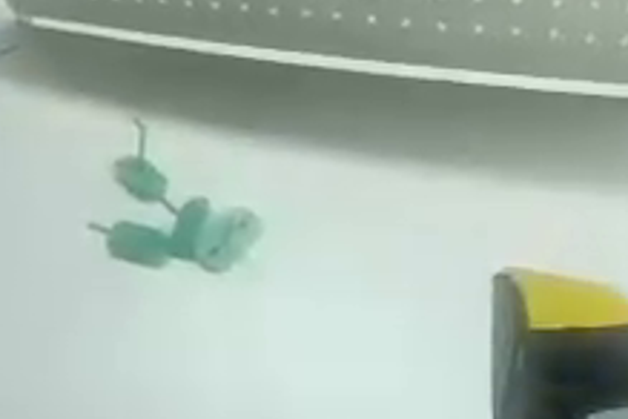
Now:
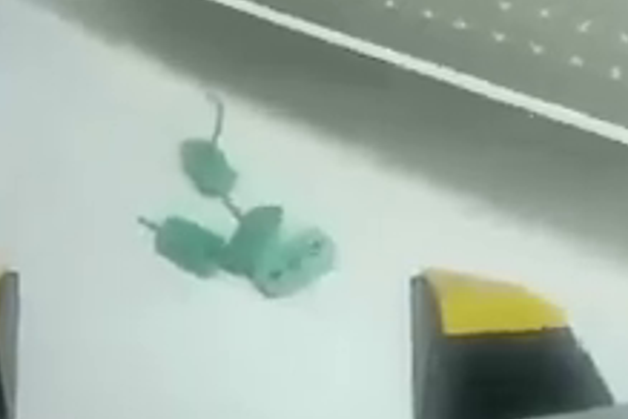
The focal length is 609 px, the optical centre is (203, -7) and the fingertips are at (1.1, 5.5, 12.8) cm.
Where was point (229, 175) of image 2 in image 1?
[161, 180]
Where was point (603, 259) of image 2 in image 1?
[512, 188]
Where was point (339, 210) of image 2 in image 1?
[260, 191]
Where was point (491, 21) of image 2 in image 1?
[393, 10]
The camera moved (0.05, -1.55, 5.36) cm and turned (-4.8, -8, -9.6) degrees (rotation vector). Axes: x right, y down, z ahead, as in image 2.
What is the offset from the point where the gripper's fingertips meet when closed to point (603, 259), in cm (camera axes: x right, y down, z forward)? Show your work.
Same point in image 1: (512, 188)
Lens distortion: too large to triangulate
Estimated depth ≈ 24.9 cm
Right of the camera ≈ 21.2 cm
Down from the camera ≈ 14.2 cm
From the fingertips = (right, down, depth) - fingertips = (21.2, 14.2, 24.9) - (1.1, 5.5, 12.8) = (20.1, 8.7, 12.1) cm
Between the fingers? no
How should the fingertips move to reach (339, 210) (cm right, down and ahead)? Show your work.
Same point in image 1: (260, 191)
Lens distortion: too large to triangulate
Estimated depth ≈ 32.0 cm
Right of the camera ≈ 7.6 cm
Down from the camera ≈ 12.2 cm
From the fingertips = (right, down, depth) - fingertips = (7.6, 12.2, 32.0) - (1.1, 5.5, 12.8) = (6.5, 6.7, 19.2) cm
Between the fingers? no
